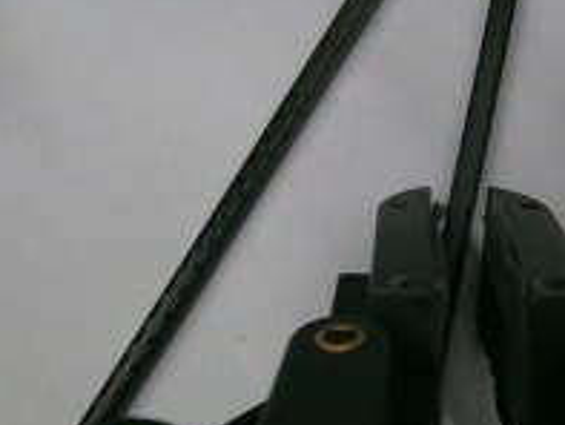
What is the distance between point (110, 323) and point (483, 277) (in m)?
0.070

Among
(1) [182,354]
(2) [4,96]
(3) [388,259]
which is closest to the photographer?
(3) [388,259]

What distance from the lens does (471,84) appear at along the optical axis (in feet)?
0.389

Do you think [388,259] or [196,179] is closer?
[388,259]

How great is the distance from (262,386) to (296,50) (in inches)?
2.63

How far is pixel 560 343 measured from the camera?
0.064 meters

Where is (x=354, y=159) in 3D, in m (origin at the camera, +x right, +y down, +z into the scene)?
(0.014, -0.010, 0.120)

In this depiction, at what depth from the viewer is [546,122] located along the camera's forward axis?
0.112 meters

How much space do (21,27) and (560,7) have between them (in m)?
0.117

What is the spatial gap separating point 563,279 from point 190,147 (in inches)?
3.24

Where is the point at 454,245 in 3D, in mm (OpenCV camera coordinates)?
(26, 5, 91)

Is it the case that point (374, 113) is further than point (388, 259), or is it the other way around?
point (374, 113)

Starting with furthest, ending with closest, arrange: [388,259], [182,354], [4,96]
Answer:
1. [4,96]
2. [182,354]
3. [388,259]

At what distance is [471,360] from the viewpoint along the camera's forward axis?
9.0 cm

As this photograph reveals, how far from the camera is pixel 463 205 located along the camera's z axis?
0.317 feet

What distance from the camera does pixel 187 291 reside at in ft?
0.389

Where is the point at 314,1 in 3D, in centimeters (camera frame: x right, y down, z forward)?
(0.7, -4.5, 13.3)

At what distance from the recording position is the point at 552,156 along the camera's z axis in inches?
4.35

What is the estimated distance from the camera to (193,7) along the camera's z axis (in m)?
0.140

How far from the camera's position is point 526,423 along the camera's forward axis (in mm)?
67

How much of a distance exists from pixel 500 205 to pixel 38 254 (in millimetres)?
89

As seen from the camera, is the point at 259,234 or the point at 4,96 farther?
the point at 4,96

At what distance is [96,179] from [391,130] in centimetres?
5.9
